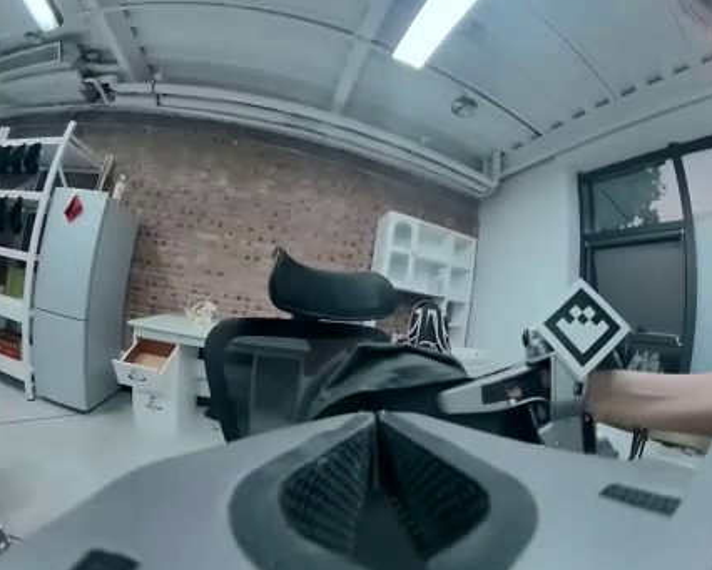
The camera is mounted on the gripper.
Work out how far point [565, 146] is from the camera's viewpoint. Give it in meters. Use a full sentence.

From the lens, point [565, 146] is about 1.606 m away.

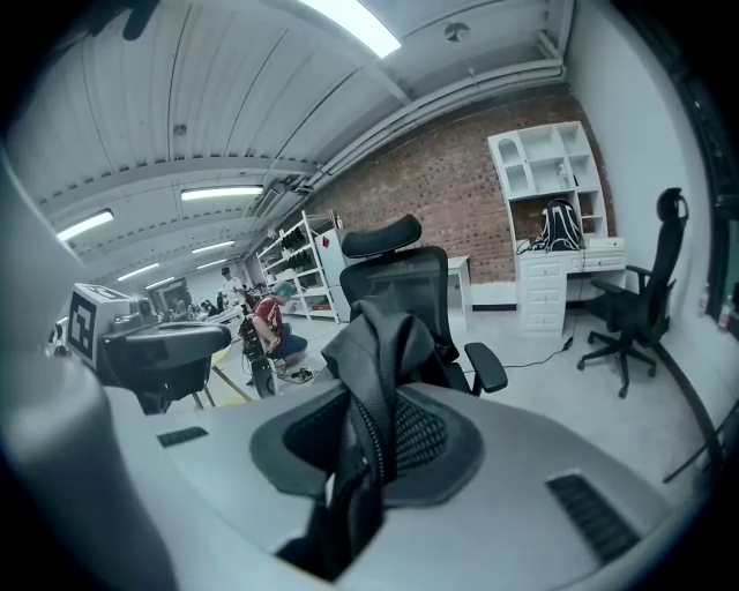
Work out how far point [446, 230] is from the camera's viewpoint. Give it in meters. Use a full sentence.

From the lens, point [446, 230] is about 1.983 m away.

